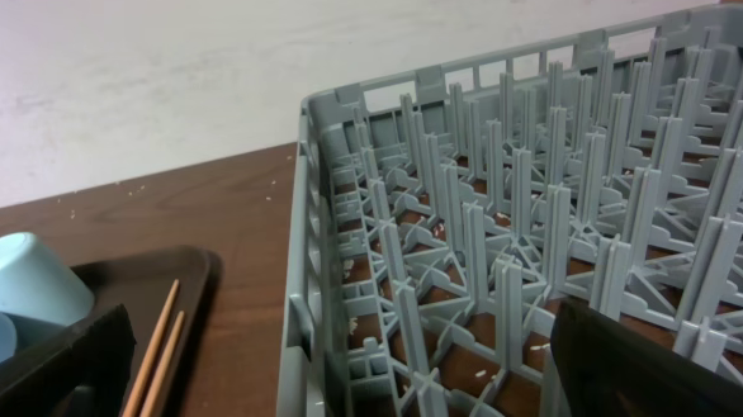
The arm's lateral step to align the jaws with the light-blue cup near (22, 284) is 259 mm to the left.
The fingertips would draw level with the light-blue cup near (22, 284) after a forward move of 191 mm.
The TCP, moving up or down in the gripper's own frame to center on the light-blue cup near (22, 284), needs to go 135 mm down.
